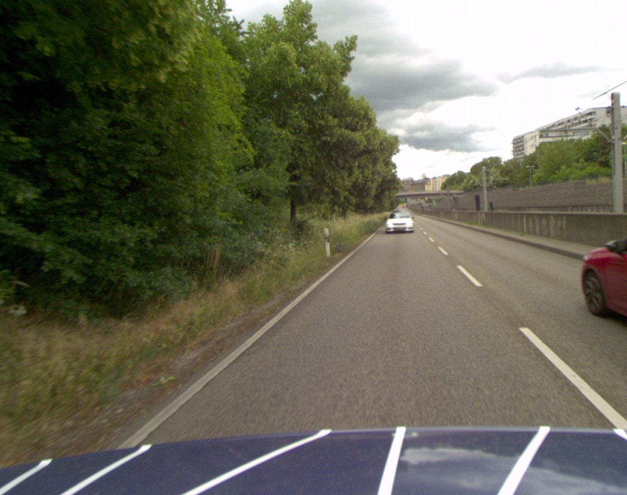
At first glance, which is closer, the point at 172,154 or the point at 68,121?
the point at 68,121

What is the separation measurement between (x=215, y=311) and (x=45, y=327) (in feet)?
7.04

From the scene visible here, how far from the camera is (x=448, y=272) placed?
1042cm

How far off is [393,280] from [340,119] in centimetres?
918

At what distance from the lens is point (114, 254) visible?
5.74 metres

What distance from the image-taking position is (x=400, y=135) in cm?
1621

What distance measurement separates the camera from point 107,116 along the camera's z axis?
6719 millimetres

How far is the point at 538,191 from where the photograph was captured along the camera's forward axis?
4361cm

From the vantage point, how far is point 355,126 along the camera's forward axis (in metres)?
16.8

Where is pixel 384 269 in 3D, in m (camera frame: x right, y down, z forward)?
(2.10, 0.63, 11.92)

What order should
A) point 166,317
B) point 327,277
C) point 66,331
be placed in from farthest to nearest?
point 327,277
point 166,317
point 66,331

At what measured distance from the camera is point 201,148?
633 cm

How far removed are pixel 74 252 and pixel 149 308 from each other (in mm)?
1230

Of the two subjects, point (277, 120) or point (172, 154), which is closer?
point (172, 154)

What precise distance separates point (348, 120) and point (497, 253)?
8206 millimetres

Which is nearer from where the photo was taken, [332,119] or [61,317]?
[61,317]

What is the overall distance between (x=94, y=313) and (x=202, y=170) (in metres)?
2.70

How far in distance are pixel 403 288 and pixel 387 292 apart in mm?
517

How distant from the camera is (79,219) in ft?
21.2

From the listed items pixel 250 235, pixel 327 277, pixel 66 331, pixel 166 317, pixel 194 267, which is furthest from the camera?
pixel 327 277

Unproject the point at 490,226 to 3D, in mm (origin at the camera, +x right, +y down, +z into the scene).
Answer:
(12031, -1399, 26754)

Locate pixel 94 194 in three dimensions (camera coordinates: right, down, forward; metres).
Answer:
(-3.20, -0.84, 7.30)

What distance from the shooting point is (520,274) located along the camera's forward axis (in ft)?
31.1
